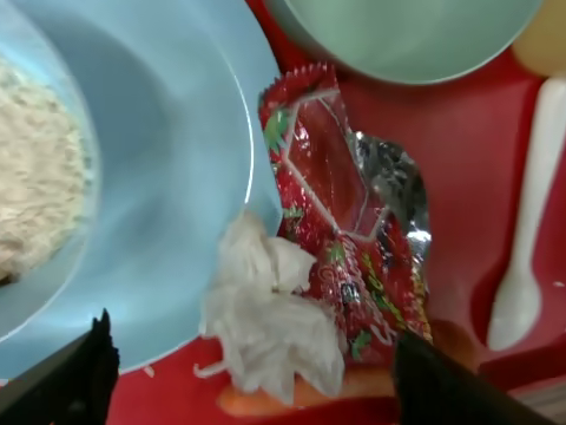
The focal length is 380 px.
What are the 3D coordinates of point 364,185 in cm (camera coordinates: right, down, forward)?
(3.1, -1.0, 15.0)

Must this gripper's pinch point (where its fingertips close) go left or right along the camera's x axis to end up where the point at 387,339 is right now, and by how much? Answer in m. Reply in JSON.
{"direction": "right", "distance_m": 0.053}

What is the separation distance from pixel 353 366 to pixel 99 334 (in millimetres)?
134

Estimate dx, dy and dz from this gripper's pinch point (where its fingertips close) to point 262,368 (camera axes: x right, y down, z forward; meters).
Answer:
(0.000, 0.031, 0.064)

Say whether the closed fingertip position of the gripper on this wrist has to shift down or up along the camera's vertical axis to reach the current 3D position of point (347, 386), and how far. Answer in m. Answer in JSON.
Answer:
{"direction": "down", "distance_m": 0.051}

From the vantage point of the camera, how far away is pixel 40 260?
0.14 meters

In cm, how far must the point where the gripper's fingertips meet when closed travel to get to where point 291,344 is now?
6.9

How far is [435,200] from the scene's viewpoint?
0.695 ft

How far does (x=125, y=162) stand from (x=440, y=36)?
0.503 feet

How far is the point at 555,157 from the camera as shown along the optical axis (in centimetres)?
22.2

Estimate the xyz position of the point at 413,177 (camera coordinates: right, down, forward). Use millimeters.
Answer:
(48, -13, 147)

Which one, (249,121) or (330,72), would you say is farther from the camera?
(249,121)

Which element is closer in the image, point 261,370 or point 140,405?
point 261,370

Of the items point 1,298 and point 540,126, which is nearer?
point 1,298

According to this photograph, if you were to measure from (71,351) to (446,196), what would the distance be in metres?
0.19

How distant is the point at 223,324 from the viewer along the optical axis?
0.510ft

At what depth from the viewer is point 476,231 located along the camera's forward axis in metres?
0.22

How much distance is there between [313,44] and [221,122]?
0.165 feet

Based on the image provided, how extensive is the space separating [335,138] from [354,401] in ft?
0.49

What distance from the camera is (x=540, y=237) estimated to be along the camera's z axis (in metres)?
0.24

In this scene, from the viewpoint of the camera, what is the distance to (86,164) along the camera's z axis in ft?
0.47

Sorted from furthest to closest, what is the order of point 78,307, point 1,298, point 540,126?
point 540,126
point 78,307
point 1,298

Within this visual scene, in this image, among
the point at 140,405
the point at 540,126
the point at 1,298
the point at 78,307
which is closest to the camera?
the point at 1,298

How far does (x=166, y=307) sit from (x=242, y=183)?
0.222 ft

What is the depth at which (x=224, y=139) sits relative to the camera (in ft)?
0.56

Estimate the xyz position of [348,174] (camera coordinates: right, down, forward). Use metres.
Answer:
(0.025, -0.015, 0.152)

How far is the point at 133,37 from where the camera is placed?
0.15 metres
